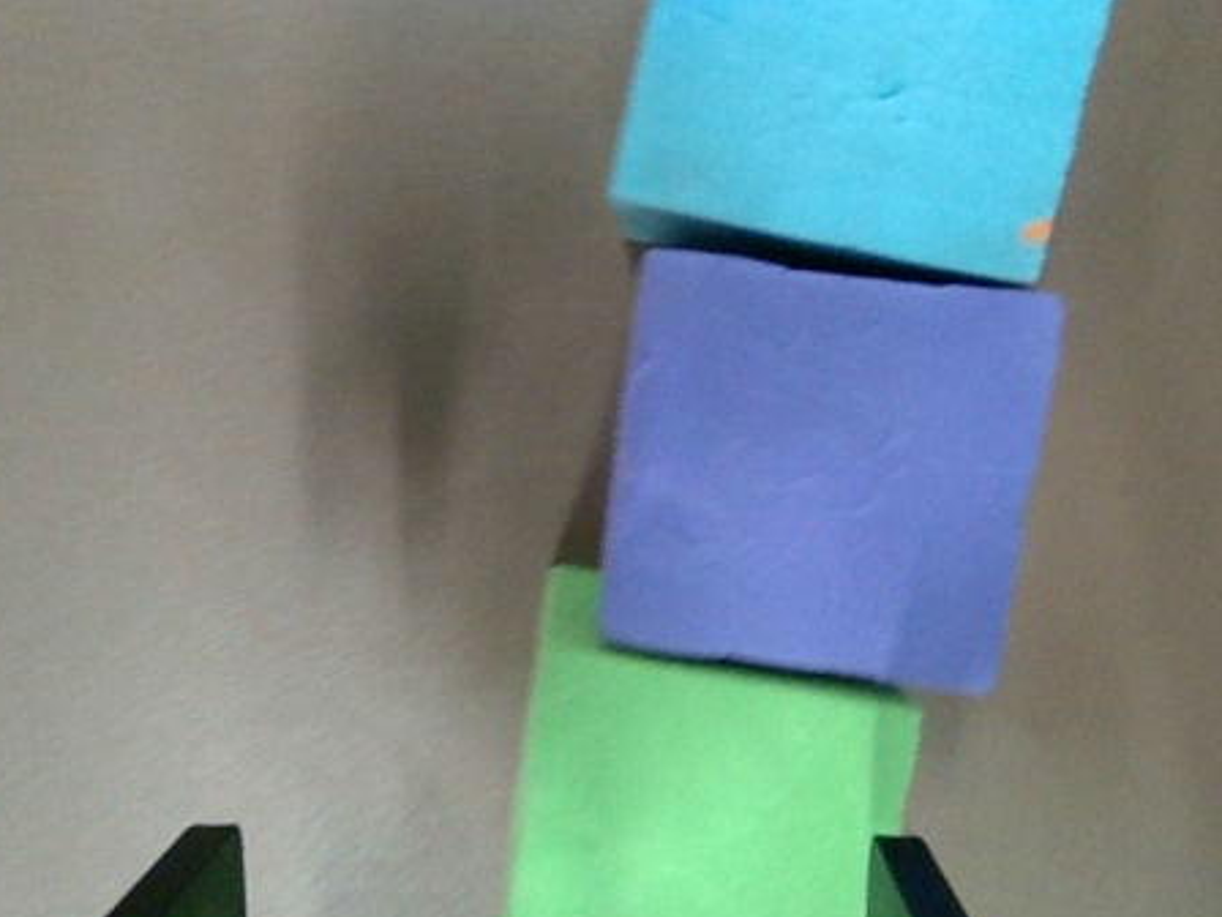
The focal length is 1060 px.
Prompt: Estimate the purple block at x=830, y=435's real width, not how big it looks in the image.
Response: 0.060 meters.

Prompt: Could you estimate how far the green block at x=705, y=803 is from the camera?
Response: 0.163 meters.

